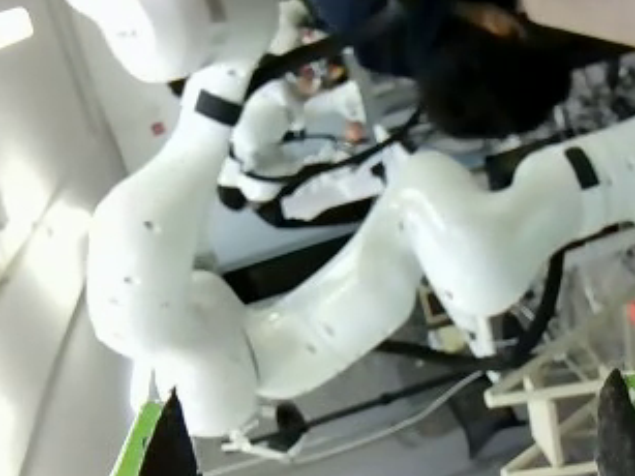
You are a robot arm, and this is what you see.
The distance from the camera to the point at (131, 139) is 6.0 meters.
The point at (17, 187) and the point at (602, 174) sit about 3.6 meters from each other.
The point at (602, 174) sits 0.8 meters from the camera.
Measured point to point, the point at (131, 139) and the point at (207, 46) are 5.6 meters apart.
The Euclidean distance from the point at (596, 307) to the point at (52, 286) measures 2.7 meters.
The distance between the lens and the point at (52, 286) is 3.9 meters.
Measured from the camera, the point at (17, 187) is 3.9 meters away.
Ranking the point at (596, 307) and the point at (207, 46) by depth, the farther comes out as the point at (596, 307).
